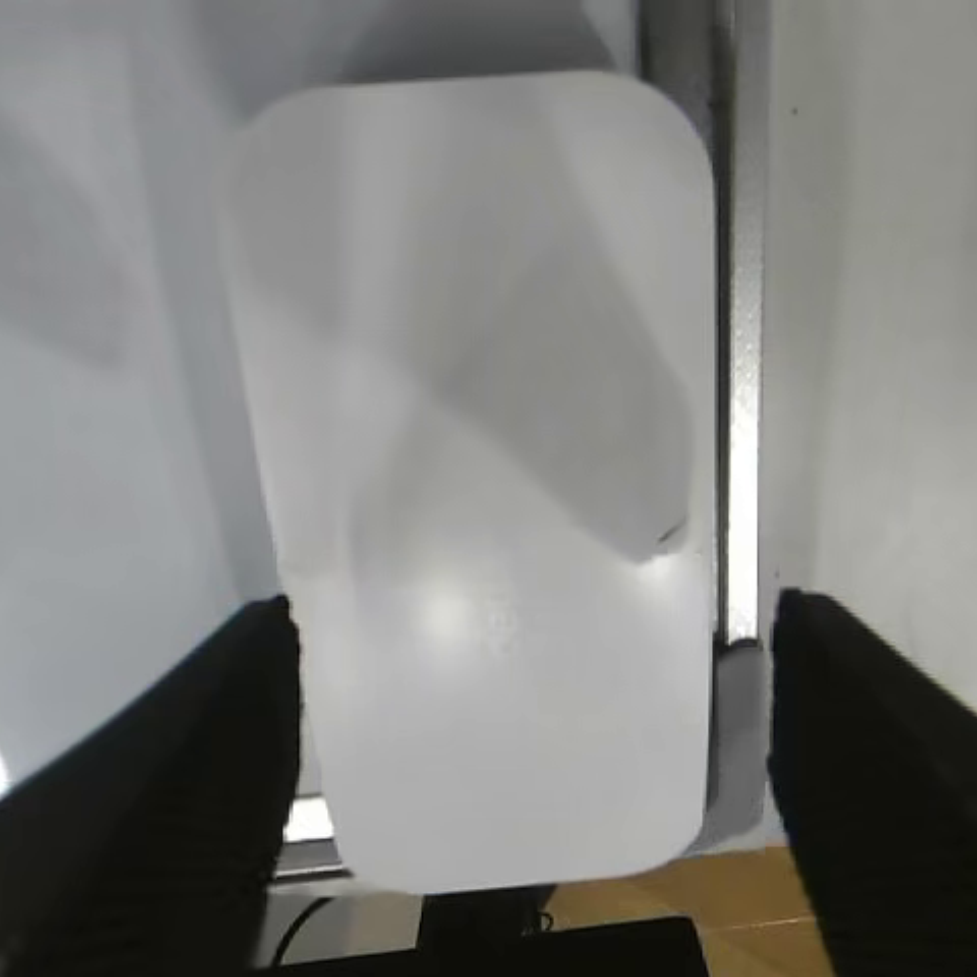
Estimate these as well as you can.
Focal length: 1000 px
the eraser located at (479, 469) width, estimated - 6.1 cm
